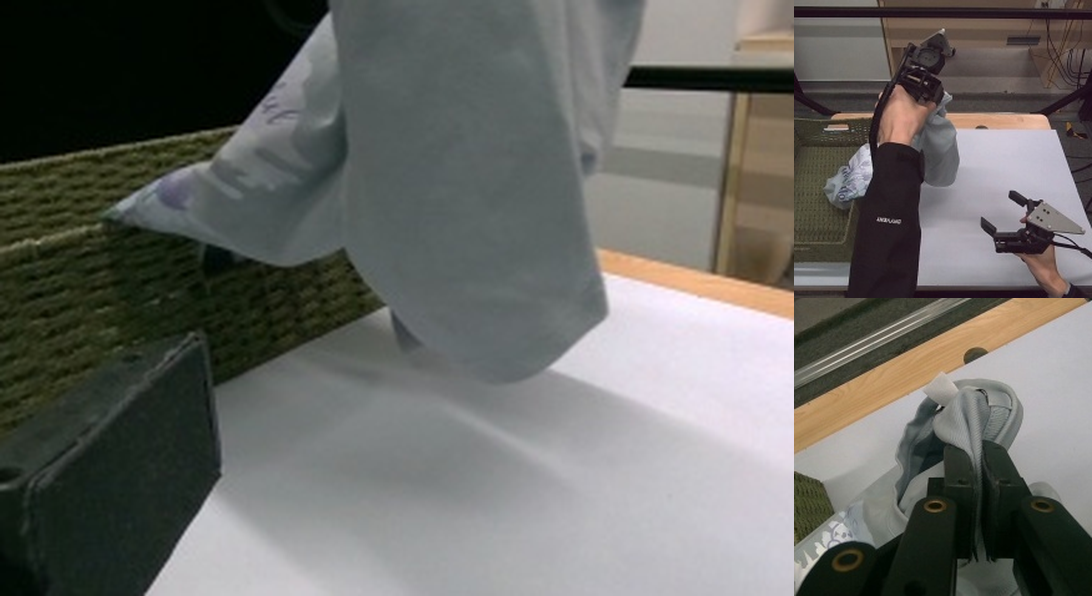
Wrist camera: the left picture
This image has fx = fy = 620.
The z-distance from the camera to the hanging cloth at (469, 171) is 24.1 centimetres.
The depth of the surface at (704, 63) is 127.0 centimetres.
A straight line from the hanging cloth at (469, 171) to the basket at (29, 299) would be 24.3 centimetres long.
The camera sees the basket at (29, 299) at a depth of 33.7 centimetres.
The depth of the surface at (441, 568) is 25.5 centimetres.
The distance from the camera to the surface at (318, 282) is 45.3 centimetres.
